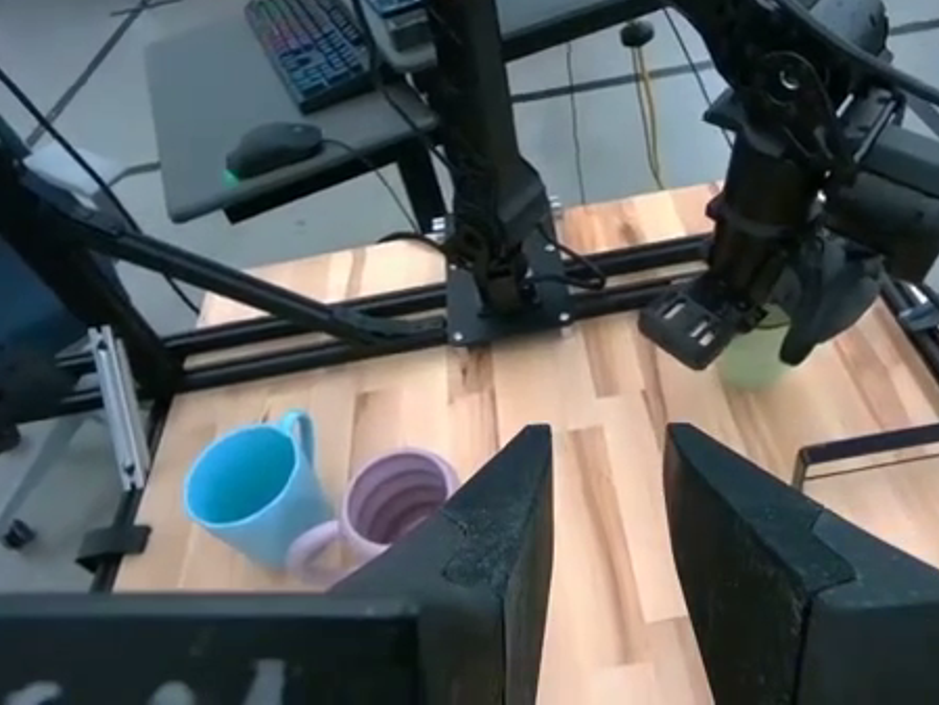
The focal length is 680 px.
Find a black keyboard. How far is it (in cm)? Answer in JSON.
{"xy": [312, 42], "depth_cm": 104.4}
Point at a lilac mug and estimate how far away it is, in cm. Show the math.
Position in the image: (400, 488)
Edges: (290, 571), (441, 458)
Apparent size = sqrt((441 - 290)**2 + (571 - 458)**2) = 189 px
Physical size ~ 13.5 cm
Distance = focal length * physical size / apparent size = 680 * 13.5 / 189 = 48.6 cm
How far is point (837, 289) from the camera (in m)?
0.42
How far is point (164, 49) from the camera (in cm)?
116.9
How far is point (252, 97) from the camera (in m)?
1.00
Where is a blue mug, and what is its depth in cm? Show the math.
Position in the image: (256, 482)
Edges: (237, 429), (281, 567)
Apparent size = sqrt((281 - 237)**2 + (567 - 429)**2) = 145 px
Physical size ~ 11.3 cm
Distance = focal length * physical size / apparent size = 680 * 11.3 / 145 = 53.0 cm
